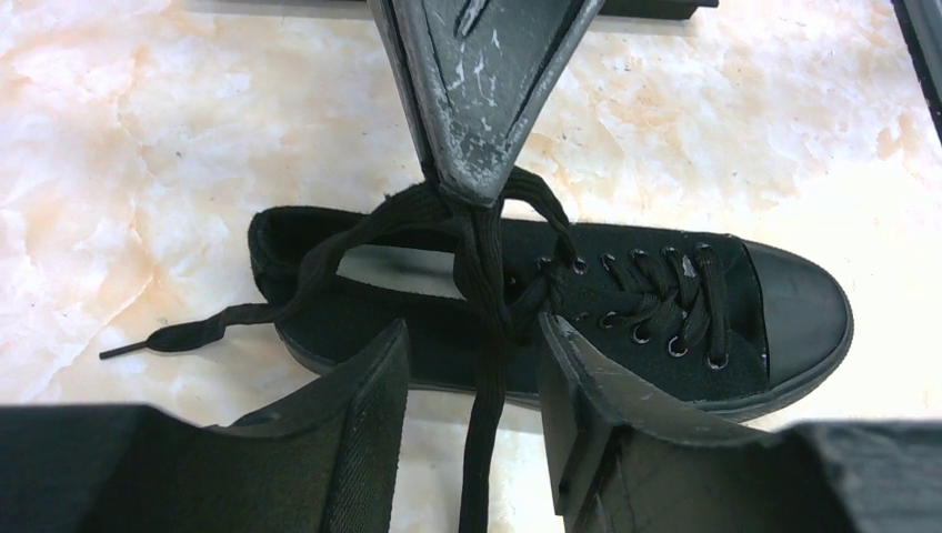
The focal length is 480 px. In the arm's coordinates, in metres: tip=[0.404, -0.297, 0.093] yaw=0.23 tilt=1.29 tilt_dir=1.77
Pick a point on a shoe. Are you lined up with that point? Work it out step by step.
Shoe: pixel (708, 310)
Where the gripper would land, going straight down: (470, 355)
Offset right in the image ≈ 0.098 m
Offset up in the image ≈ 0.021 m
Image right, in the arm's axes = (cos(yaw), sin(yaw)) = (cos(0.23), sin(0.23)) = (0.974, 0.228)
Image up, in the arm's axes = (-sin(yaw), cos(yaw)) = (-0.228, 0.974)
Move = offset right · image right + offset up · image up = 0.098 · (0.974, 0.228) + 0.021 · (-0.228, 0.974) = (0.091, 0.043) m
Target = tip + move = (0.404, -0.297) + (0.091, 0.043) = (0.495, -0.254) m
Length of the move = √(0.091² + 0.043²) = 0.101 m
Lined up (within 0.02 m)? 0.101 ≥ 0.02, so no
